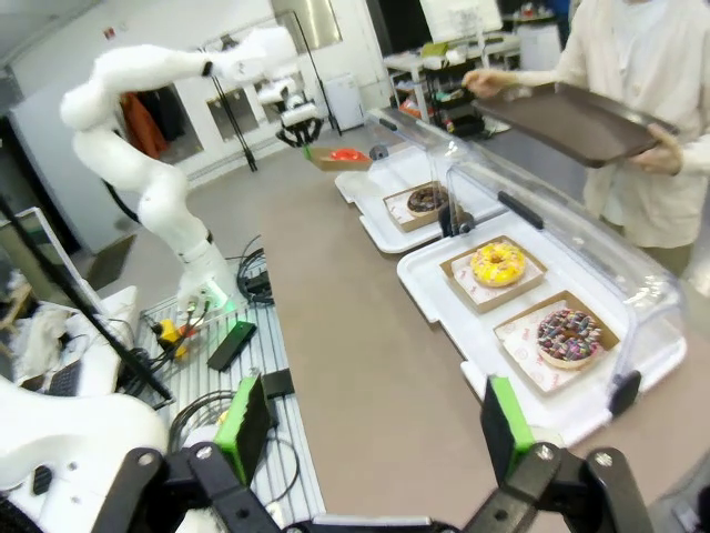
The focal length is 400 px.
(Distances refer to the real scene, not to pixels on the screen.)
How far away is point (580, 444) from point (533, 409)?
0.265 ft

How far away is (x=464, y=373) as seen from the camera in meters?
0.525

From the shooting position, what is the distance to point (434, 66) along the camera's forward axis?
2.790 m

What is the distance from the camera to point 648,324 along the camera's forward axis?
0.347 meters

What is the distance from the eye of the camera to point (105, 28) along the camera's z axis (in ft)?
9.745

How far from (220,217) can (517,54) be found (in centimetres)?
309.2

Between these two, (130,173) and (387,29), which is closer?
(130,173)

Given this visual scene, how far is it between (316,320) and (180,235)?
1.565 ft

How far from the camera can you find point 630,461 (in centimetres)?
36.7

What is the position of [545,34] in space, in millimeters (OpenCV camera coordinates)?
(1521, -1940, 2569)

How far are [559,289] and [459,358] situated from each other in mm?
207

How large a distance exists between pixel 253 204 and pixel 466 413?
10.340ft

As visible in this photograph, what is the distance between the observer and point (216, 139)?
160.73 inches

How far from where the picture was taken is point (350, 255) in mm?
859

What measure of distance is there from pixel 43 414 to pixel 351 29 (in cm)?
442.4

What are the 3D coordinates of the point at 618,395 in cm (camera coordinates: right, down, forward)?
(30.9, 14.1, 38.8)

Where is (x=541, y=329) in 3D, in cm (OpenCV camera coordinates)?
(26.4, 7.6, 52.7)

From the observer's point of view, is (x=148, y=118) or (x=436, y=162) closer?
(x=436, y=162)

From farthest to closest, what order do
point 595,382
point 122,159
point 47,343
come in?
1. point 47,343
2. point 122,159
3. point 595,382

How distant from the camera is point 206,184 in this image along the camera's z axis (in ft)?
13.966

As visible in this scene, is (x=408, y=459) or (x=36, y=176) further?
(x=36, y=176)

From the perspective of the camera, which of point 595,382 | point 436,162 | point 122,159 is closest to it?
point 595,382

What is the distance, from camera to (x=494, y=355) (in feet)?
1.807
